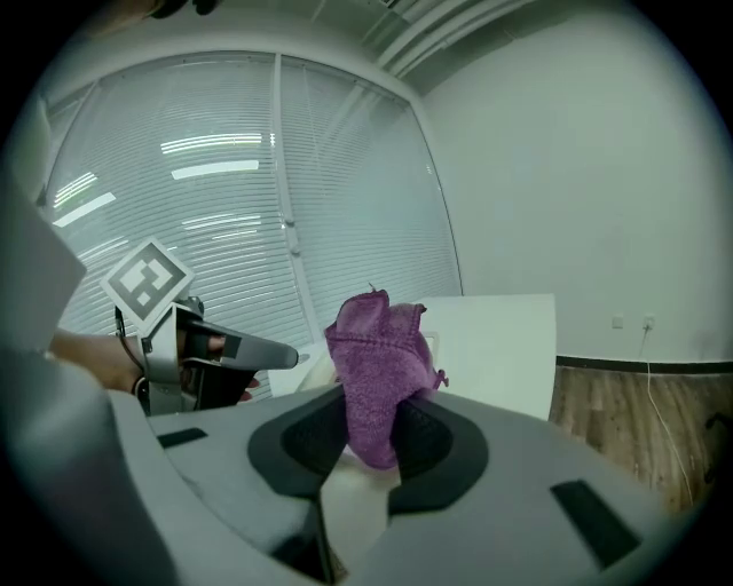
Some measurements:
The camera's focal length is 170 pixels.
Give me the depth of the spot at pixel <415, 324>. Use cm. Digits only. 9.9
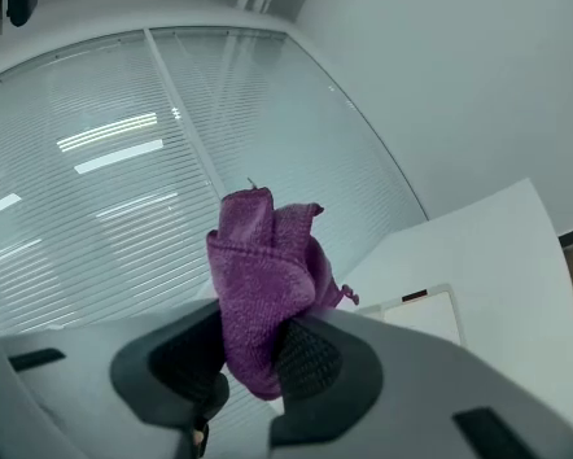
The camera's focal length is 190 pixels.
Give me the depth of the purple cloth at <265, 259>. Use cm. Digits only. 9.7
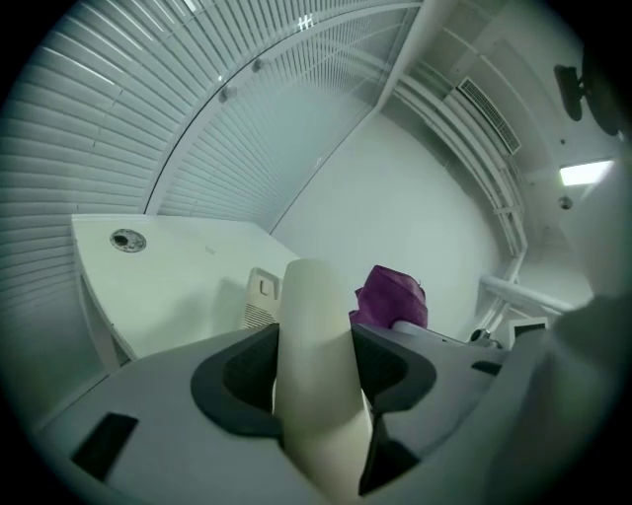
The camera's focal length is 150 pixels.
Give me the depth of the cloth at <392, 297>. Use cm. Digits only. 16.2
